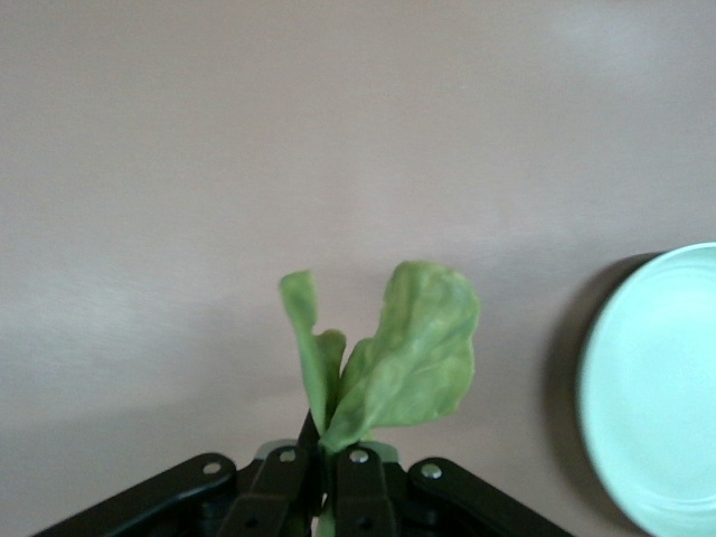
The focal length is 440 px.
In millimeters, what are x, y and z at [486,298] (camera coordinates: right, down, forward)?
(80, 16, 280)

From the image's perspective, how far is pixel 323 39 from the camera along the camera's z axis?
0.28 metres

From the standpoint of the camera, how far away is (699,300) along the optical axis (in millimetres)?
289

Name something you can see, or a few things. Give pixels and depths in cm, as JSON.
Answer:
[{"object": "leaf", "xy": [403, 364], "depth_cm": 12.5}]

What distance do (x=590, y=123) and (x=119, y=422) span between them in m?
0.36

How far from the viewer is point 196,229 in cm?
26.1

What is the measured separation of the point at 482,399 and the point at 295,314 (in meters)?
0.19

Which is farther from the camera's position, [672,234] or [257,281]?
[672,234]

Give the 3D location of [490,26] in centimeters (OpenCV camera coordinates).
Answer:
(8.7, -16.7, 29.0)

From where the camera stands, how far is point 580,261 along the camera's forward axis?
0.29 m

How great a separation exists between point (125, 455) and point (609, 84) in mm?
392

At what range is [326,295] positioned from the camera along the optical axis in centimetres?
26.8

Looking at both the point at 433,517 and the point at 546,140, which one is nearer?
the point at 433,517

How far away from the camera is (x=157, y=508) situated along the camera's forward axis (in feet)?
0.31

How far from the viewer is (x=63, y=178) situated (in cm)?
25.3

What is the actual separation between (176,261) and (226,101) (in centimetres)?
10.3

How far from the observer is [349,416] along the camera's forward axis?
120 mm

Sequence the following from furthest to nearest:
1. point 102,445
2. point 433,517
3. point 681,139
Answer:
point 681,139 → point 102,445 → point 433,517
